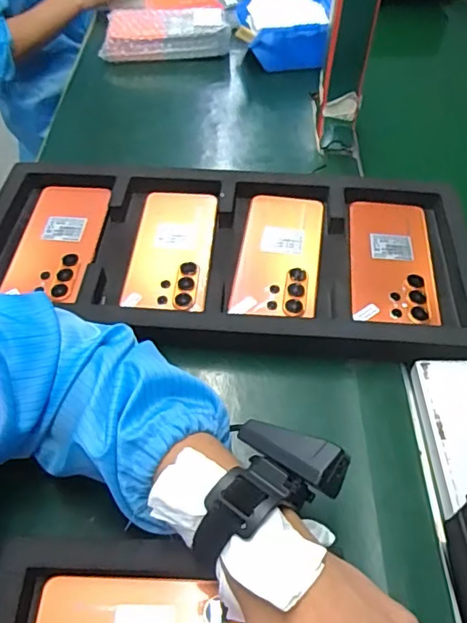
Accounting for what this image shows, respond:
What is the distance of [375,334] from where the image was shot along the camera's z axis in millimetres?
460

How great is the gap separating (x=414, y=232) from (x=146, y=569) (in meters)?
0.406

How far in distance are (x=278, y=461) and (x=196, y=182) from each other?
0.351 m

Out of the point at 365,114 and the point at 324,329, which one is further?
the point at 365,114

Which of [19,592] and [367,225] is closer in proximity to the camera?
[19,592]

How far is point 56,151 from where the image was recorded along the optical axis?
0.686 m

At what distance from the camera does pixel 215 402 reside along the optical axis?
37.6cm

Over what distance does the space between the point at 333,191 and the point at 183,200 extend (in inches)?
6.33

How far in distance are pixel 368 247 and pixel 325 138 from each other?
194 millimetres

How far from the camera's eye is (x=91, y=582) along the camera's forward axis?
345 mm

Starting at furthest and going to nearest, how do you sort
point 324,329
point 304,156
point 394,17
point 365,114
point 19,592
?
point 365,114, point 394,17, point 304,156, point 324,329, point 19,592

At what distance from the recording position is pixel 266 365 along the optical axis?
1.574 ft

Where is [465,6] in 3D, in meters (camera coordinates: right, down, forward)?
(0.411, -0.539, 0.990)

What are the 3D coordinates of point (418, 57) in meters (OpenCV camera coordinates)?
(0.343, -0.470, 1.032)

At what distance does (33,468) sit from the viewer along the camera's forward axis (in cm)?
41.0

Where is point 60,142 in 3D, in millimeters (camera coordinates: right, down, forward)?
(-220, -214, 695)

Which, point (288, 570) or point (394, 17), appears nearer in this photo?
point (288, 570)

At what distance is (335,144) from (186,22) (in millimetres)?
321

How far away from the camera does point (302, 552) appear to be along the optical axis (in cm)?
29.7

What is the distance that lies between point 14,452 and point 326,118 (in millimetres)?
511

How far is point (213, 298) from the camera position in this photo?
0.485 metres

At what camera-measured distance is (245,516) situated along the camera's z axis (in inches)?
11.91

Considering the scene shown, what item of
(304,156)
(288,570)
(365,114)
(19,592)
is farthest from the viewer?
(365,114)
